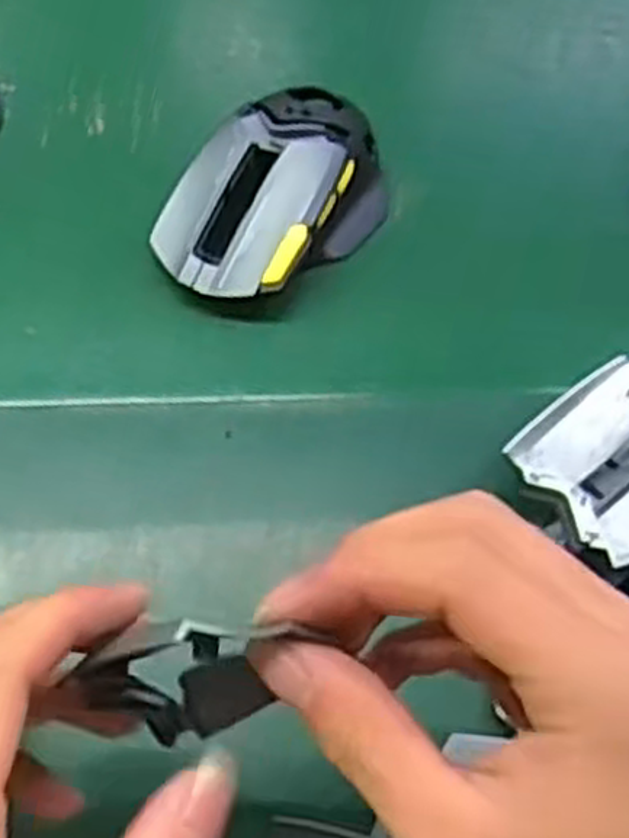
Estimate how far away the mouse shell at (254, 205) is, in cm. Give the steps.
Edge pixels: (161, 209), (389, 209)
Actual span ≈ 9.4 cm
Span in the image = 389 - 161 = 228 px
Focal length ≈ 1080 px
Distance from the camera = focal length × actual span / span in the image = 1080 × 9.4 / 228 = 44.5 cm
